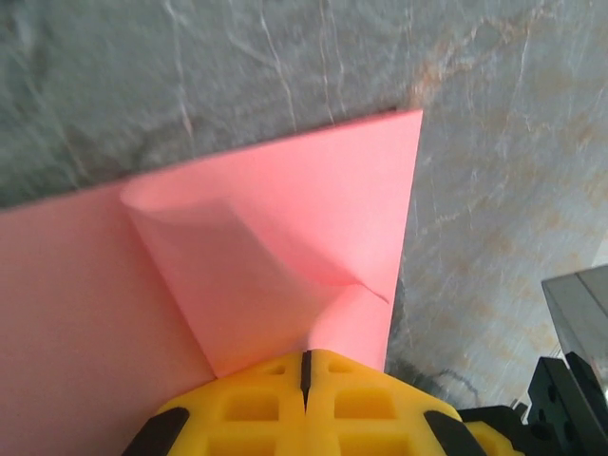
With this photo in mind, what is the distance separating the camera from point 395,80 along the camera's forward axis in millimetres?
83

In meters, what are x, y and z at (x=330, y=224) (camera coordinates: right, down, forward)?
(0.007, -0.001, 0.084)

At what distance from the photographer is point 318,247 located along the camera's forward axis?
84 millimetres

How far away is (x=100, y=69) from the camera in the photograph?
0.04 metres

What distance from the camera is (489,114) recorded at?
0.403 ft

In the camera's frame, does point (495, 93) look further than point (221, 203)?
Yes

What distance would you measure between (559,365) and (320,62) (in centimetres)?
16.2

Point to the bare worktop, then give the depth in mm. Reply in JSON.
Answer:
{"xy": [503, 190], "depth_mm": 159}

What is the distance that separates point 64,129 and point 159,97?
0.01 m

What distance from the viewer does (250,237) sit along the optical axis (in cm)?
6.9

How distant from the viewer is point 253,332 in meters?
0.08

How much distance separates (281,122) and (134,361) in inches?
1.85

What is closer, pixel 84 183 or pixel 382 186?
pixel 84 183

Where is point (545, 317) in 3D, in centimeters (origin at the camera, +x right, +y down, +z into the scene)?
(25.6, 9.2, 38.4)

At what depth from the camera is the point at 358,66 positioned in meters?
0.07

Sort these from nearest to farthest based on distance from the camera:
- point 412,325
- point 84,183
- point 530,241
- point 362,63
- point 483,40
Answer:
point 84,183 < point 362,63 < point 483,40 < point 412,325 < point 530,241

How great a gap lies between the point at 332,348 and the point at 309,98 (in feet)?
0.22

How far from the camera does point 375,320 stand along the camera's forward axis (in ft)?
0.38
